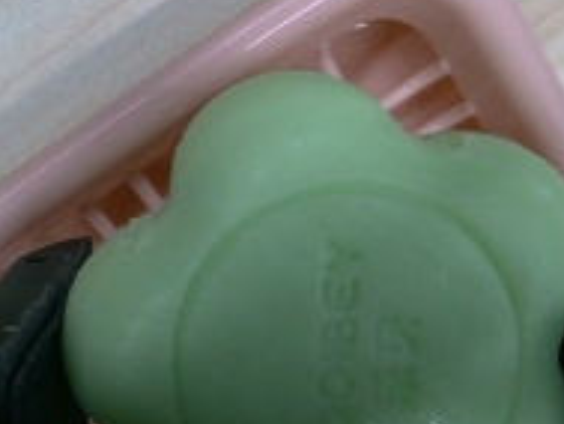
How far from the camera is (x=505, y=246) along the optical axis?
0.243ft

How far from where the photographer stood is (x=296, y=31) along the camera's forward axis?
0.105 m

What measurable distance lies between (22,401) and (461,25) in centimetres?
8.8

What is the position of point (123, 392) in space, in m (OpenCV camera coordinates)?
(-0.018, 0.021, 0.072)

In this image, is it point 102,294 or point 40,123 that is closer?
point 102,294

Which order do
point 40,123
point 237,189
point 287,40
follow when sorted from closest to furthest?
point 237,189
point 287,40
point 40,123

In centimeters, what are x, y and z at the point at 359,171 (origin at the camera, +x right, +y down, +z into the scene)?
(0.8, -0.4, 7.2)

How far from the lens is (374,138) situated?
0.074m

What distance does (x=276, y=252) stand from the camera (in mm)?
70

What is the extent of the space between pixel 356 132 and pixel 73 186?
0.167ft

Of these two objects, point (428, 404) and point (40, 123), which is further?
point (40, 123)

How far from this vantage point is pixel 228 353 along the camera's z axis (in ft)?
0.234

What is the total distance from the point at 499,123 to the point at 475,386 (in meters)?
0.057

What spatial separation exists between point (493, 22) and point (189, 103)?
0.169 feet

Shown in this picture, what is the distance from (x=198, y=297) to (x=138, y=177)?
0.049m

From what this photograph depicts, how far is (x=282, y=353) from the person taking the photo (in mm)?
72

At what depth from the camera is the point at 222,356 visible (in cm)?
7.1

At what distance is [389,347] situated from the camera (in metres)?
0.073

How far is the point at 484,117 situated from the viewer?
0.390ft

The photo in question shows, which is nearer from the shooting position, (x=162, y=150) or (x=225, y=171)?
(x=225, y=171)

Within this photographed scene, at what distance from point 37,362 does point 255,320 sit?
0.98 inches

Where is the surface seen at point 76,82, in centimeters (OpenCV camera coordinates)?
(-4.1, -2.6, 12.8)

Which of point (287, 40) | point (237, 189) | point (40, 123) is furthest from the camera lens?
point (40, 123)
